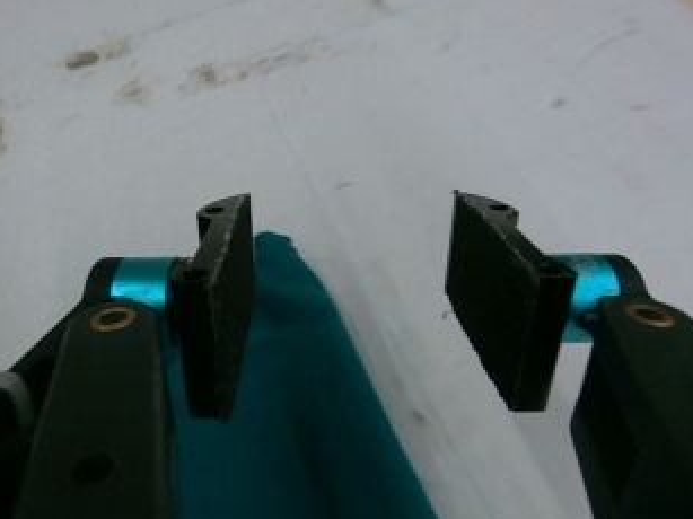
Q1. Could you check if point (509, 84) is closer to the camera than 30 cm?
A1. yes

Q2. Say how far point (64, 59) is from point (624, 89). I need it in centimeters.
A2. ~27.4 cm

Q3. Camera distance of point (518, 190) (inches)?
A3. ~7.7 in

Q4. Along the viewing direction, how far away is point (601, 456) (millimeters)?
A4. ~74 mm

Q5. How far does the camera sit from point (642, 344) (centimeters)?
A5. ~7.1 cm

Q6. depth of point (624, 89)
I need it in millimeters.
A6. ~221 mm

